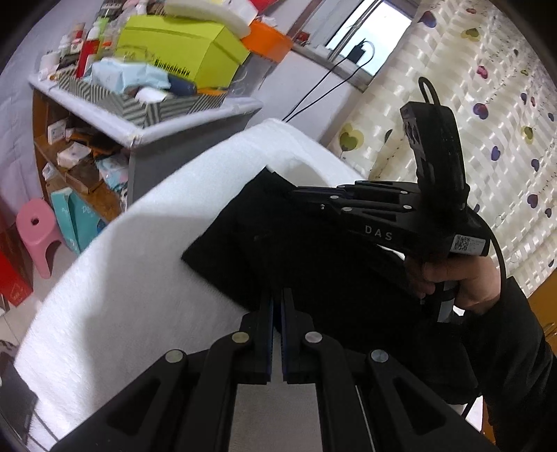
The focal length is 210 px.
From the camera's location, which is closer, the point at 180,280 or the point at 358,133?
the point at 180,280

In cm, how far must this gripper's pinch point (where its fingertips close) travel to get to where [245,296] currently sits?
2.0

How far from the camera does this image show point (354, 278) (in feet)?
0.572

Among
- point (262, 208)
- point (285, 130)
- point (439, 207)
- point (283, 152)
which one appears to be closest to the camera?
point (439, 207)

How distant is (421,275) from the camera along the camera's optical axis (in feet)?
0.473

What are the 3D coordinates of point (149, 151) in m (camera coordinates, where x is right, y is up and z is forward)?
(-0.189, 0.132, 0.263)

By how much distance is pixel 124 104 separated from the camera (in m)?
0.183

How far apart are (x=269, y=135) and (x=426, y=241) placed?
316 mm

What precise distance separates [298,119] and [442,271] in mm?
594

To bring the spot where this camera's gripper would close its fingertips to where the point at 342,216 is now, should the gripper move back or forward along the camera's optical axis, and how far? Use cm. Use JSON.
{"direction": "forward", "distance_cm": 2.4}

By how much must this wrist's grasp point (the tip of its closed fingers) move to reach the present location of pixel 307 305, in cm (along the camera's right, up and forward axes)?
(2.3, -1.1, 1.1)

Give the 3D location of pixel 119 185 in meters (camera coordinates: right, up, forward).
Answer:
(-0.379, 0.133, 0.411)

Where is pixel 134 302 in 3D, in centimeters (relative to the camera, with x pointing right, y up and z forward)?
(-7.9, -3.5, 9.7)

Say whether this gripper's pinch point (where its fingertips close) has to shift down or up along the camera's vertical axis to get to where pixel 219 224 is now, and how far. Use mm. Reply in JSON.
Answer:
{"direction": "up", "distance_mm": 47}

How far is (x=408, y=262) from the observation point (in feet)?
0.518

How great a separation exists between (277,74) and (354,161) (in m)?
0.350

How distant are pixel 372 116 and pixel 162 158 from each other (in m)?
0.463

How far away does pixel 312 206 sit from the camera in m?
0.191

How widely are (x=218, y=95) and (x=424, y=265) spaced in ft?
1.324

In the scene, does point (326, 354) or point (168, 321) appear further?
point (168, 321)

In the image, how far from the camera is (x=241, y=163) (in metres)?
0.238

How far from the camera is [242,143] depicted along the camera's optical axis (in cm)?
27.1

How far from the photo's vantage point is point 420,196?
0.146 m

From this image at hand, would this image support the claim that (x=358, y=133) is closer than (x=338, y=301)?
No

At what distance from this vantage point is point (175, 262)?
126mm

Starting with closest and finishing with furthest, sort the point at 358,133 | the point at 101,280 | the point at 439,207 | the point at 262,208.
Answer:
the point at 101,280 < the point at 439,207 < the point at 262,208 < the point at 358,133

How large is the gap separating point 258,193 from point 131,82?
0.781ft
